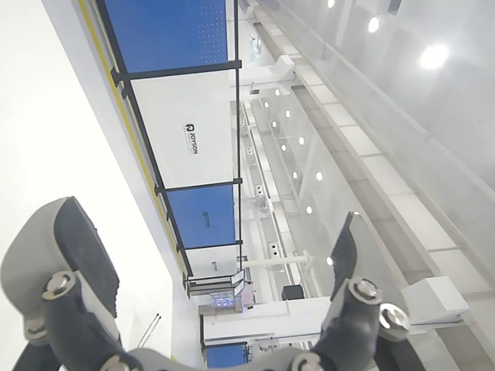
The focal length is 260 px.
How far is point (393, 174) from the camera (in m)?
4.68
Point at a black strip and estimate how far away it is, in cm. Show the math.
Pixel: (228, 65)
Opposite edges: (119, 78), (242, 64)
Apparent size = √((242 - 119)² + (78 - 64)²) = 124 px
True size ≈ 106.0 cm
Depth = focal length · true size / apparent size = 260 · 106.0 / 124 = 222.3 cm
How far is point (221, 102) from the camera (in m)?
2.36
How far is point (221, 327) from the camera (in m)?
4.39
